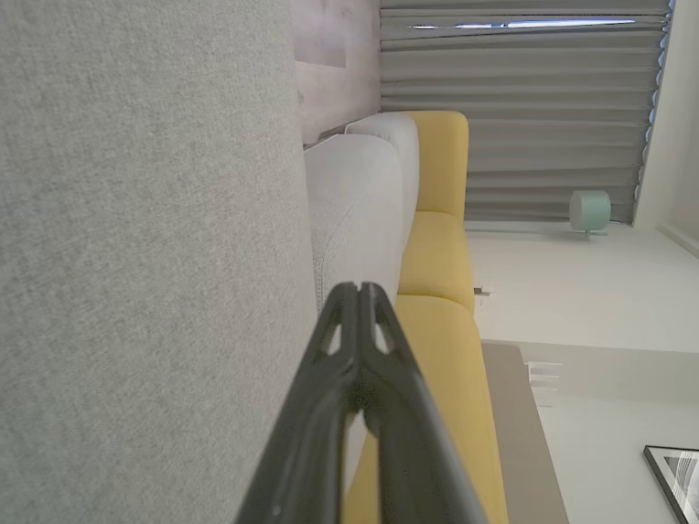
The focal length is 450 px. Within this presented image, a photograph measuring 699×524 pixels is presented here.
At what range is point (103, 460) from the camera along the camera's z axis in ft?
0.480

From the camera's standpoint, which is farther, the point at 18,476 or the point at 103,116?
the point at 103,116

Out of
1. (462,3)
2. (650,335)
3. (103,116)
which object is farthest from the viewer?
(462,3)

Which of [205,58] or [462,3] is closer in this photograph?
[205,58]

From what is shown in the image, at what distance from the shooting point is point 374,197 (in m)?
0.984

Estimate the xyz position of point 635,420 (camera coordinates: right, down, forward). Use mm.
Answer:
(1224, 679, 1864)

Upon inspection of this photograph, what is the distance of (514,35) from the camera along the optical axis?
126.20 inches

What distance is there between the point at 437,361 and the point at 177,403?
124.5 centimetres

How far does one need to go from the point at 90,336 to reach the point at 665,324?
2516mm

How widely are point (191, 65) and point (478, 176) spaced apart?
364.6 cm

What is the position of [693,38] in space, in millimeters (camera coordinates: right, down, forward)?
(2354, -1532, 2928)

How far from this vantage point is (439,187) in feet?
9.135

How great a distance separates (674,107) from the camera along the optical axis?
10.183ft

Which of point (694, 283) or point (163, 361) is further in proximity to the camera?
point (694, 283)

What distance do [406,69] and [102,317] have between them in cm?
364.4

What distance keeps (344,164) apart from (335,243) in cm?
44.1

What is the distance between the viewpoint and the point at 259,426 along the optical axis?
0.264m

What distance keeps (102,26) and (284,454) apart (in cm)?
14.5

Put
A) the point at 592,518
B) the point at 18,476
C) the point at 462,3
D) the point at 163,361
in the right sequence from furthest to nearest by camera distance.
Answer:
the point at 462,3
the point at 592,518
the point at 163,361
the point at 18,476

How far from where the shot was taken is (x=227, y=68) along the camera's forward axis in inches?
8.66

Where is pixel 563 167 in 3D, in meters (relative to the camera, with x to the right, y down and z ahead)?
(1.683, -0.744, 3.471)

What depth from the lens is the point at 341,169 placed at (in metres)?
0.999

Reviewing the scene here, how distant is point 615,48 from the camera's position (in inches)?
122.66
